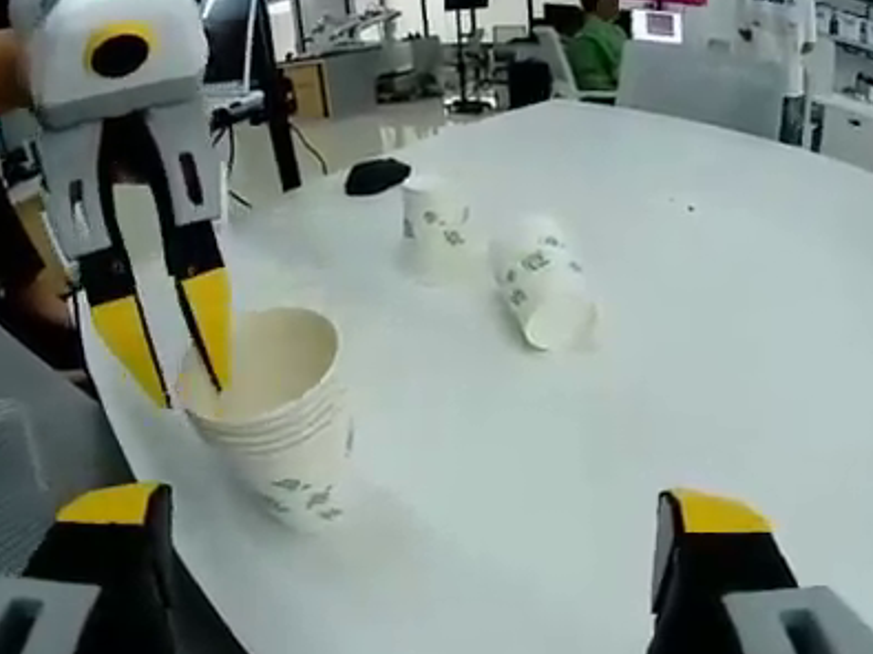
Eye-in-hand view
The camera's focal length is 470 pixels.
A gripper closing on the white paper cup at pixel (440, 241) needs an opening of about 6.2 centimetres.
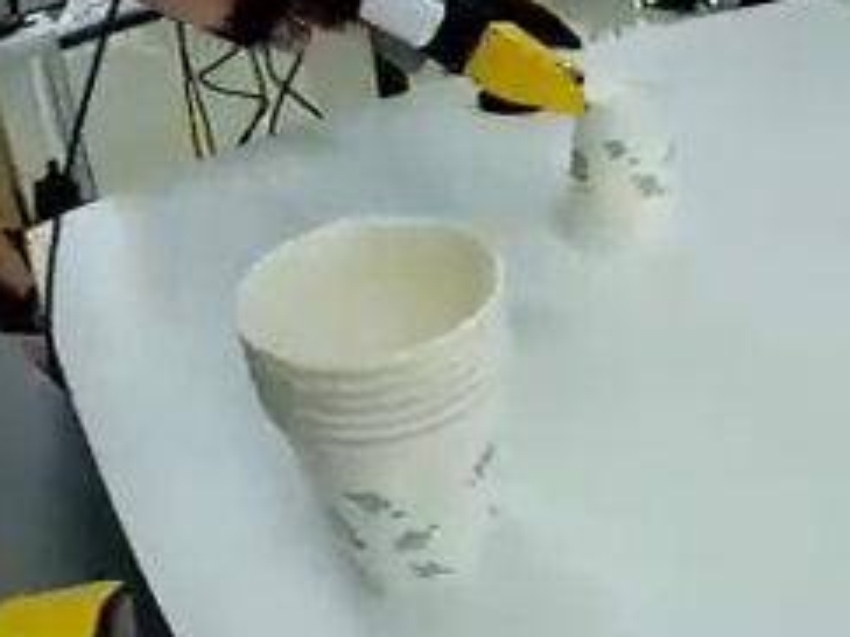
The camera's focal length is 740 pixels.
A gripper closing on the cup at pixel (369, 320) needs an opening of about 6.0 centimetres.
